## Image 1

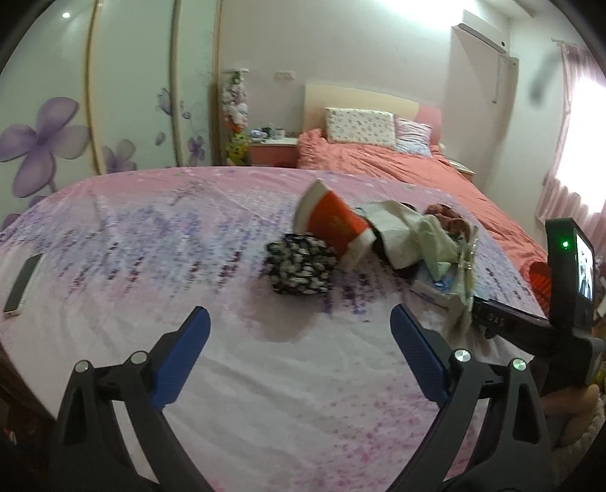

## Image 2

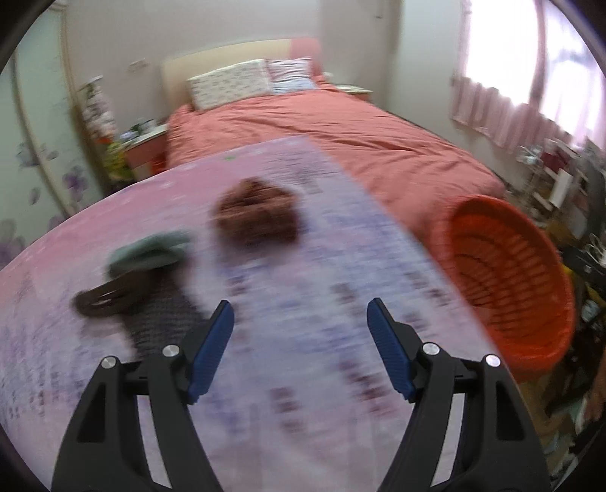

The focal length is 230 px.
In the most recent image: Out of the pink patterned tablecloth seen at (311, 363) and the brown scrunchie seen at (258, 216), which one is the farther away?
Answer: brown scrunchie
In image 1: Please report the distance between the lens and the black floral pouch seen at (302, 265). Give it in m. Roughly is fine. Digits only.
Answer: 0.20
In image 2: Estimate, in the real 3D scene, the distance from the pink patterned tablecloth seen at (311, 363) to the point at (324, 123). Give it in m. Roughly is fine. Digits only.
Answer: 1.23
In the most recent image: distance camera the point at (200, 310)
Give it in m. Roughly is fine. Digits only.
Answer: 0.16
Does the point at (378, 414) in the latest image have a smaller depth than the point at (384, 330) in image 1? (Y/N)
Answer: Y
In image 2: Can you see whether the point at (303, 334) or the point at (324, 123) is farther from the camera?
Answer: point at (324, 123)
